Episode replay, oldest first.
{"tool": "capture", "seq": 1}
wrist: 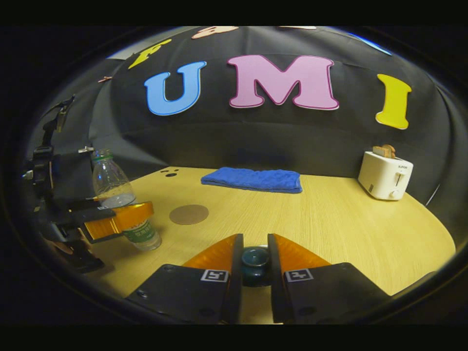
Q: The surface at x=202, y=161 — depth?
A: Maybe 0.74 m.
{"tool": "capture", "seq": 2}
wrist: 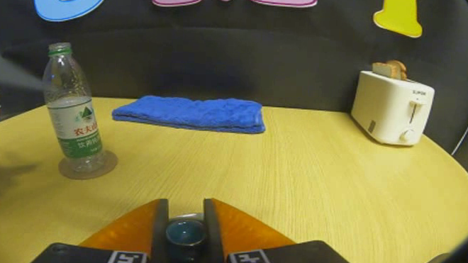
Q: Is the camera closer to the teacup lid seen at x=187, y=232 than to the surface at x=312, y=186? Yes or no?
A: yes
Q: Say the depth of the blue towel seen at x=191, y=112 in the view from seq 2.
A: I'd estimate 0.54 m.
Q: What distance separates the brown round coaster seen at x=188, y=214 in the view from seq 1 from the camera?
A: The depth is 0.39 m.
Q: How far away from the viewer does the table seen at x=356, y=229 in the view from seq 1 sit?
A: Roughly 0.25 m.
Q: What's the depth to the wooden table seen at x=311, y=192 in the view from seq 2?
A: 0.30 m, roughly.
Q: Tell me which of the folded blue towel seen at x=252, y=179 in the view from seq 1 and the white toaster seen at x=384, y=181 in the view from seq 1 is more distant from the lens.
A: The folded blue towel lies farther out.
